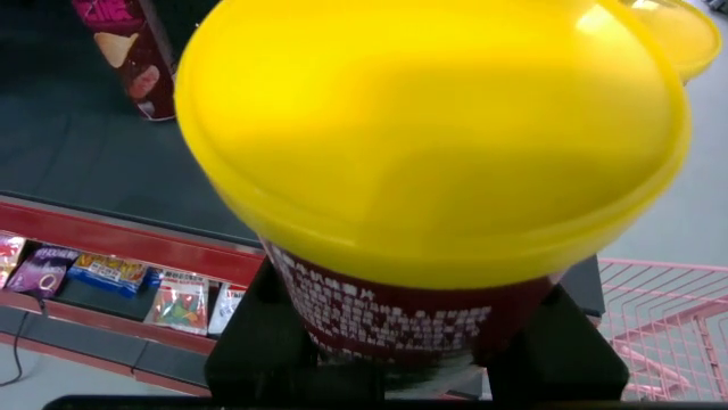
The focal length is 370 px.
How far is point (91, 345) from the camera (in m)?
1.056
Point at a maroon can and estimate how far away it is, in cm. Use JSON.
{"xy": [122, 22], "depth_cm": 33.6}
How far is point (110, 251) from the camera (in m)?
0.365
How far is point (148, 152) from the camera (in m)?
0.407
